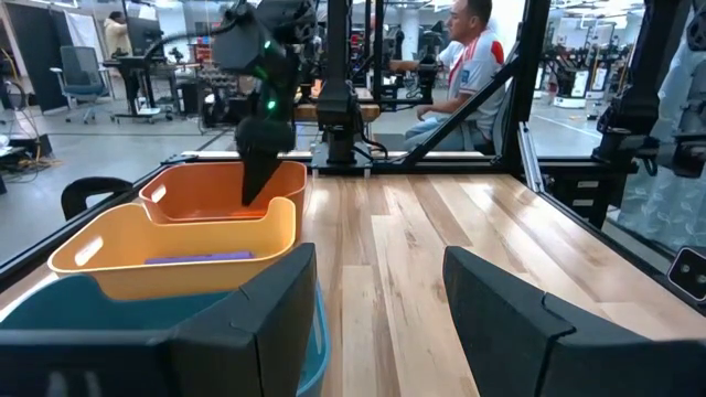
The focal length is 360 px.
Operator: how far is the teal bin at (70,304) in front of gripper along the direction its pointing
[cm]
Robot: 13.7cm
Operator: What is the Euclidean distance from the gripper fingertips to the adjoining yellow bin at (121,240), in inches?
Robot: 15.0in
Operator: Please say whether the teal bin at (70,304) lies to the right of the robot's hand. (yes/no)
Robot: No
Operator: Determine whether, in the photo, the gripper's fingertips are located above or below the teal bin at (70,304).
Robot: Above
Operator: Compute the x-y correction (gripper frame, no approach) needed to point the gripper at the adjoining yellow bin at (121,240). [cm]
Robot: Left by 26.5cm; down by 11.6cm
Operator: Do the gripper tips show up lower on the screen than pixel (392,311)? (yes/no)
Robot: No
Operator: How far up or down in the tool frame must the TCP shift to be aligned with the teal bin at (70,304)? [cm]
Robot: Down by 11.7cm
